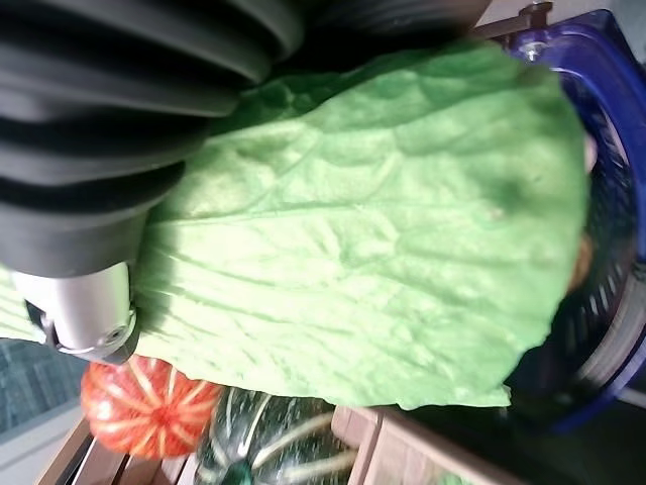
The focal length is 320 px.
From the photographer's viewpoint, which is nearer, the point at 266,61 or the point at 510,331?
the point at 266,61

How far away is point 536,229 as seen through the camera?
0.080 meters

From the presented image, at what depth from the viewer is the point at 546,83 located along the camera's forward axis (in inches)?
2.86

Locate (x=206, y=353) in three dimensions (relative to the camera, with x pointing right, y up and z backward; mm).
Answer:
(-34, -33, -111)

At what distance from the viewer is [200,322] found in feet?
0.340

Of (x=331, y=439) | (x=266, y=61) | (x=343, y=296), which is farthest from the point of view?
(x=331, y=439)

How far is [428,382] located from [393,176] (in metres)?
0.078

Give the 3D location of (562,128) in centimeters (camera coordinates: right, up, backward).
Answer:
(5.9, 2.9, -7.3)

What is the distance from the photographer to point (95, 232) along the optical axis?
0.243ft

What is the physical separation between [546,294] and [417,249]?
41 mm

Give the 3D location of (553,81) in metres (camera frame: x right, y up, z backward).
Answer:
(0.058, 0.041, -0.074)

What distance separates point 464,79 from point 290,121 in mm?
37

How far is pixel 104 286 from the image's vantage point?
91mm

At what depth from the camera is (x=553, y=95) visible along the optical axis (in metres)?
0.073

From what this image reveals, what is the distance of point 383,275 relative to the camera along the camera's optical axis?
7.9 centimetres

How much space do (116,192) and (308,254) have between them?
0.044 metres

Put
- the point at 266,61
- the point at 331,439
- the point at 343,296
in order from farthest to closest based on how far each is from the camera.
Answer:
the point at 331,439 → the point at 343,296 → the point at 266,61

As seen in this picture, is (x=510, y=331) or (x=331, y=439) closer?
(x=510, y=331)

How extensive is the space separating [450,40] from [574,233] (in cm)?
5.5

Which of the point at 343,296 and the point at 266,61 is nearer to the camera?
the point at 266,61

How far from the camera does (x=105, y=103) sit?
5.1cm

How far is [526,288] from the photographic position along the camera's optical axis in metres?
0.086

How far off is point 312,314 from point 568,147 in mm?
75
